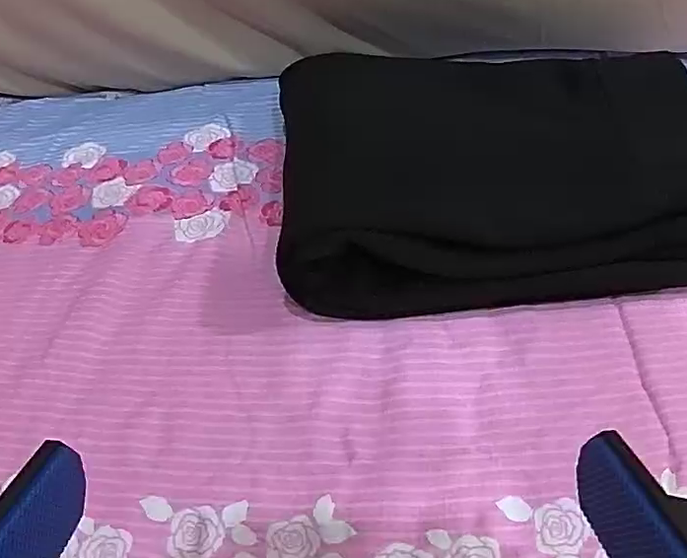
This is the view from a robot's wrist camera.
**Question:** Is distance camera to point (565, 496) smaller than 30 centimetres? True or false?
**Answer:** True.

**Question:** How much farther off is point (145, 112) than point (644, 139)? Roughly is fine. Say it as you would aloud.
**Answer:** Seventeen centimetres.

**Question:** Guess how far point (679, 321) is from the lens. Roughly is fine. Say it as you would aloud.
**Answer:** Twenty-eight centimetres.

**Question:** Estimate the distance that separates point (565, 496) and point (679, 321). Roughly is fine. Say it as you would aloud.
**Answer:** Twelve centimetres.

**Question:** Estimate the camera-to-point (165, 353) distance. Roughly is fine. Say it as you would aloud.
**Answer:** Twenty-nine centimetres.

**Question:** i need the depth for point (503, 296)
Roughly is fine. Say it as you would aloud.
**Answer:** Twenty-nine centimetres.

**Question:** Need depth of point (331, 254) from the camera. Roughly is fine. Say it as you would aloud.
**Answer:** Twenty-seven centimetres.

